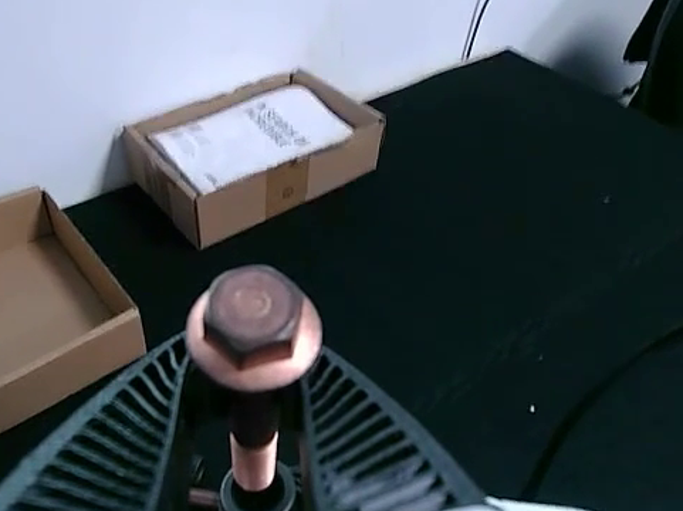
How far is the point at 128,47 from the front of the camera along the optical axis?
467mm

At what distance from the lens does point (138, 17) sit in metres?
0.461

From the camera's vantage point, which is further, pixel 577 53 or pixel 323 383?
pixel 577 53

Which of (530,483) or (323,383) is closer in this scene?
(323,383)

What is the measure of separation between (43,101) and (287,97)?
19.0 cm

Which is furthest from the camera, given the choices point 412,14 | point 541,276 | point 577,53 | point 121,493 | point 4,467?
point 577,53

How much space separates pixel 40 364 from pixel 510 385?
0.272 m

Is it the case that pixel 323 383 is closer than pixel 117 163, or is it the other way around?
pixel 323 383

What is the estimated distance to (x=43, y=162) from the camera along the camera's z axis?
18.28 inches

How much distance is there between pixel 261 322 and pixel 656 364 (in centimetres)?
38.3

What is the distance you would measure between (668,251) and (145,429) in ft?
1.581

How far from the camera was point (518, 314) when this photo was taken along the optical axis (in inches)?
17.36

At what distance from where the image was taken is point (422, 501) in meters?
0.087

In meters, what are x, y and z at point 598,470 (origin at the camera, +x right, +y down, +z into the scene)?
(0.141, 0.119, 0.366)

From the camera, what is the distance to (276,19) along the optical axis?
1.787 feet

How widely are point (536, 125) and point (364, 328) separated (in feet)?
0.996

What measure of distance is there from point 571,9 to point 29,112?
2.231 feet

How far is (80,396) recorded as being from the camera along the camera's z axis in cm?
36.6

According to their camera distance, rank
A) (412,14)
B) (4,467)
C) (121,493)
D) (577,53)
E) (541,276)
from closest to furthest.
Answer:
(121,493) → (4,467) → (541,276) → (412,14) → (577,53)

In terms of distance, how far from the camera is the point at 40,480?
0.085m

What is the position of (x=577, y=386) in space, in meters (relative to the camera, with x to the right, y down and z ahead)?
(0.144, 0.080, 0.404)

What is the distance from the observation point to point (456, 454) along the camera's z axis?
364 millimetres

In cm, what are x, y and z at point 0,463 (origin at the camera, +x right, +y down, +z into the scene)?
(-18.5, 11.3, 33.9)
